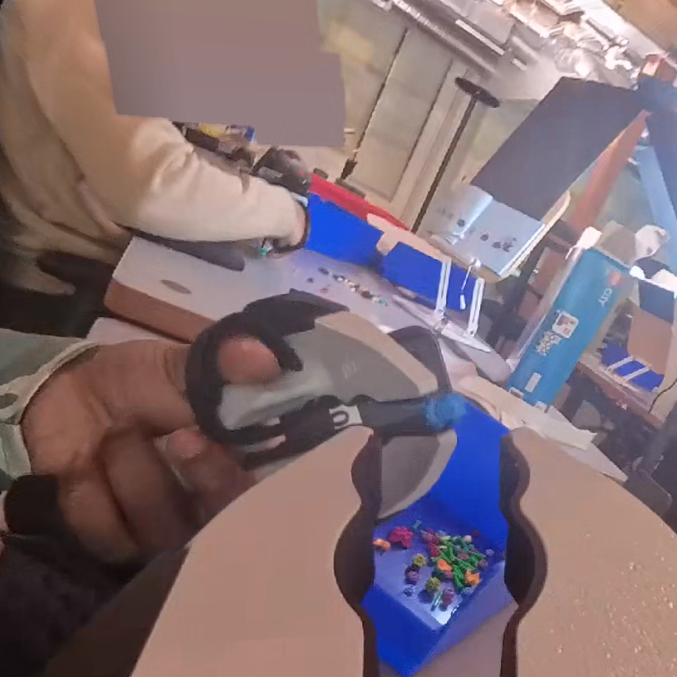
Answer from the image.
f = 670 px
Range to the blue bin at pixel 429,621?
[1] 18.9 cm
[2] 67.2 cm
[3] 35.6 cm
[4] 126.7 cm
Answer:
[3]
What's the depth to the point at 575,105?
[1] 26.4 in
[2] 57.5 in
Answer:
[2]
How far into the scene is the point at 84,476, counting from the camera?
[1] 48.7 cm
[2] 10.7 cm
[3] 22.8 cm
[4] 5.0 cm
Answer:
[3]
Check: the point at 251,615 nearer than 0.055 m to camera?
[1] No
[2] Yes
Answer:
[1]
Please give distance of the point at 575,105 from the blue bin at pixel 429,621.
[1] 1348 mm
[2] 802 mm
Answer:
[1]
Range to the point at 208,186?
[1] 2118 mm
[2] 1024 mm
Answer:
[2]
